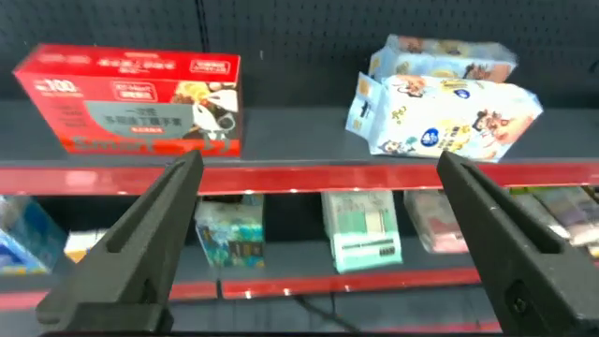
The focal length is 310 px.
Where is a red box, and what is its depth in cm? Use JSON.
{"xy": [131, 98], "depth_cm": 36.1}
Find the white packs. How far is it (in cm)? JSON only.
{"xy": [440, 111], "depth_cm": 40.9}
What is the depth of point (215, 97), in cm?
36.8
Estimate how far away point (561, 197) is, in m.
0.895
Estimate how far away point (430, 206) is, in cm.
84.6
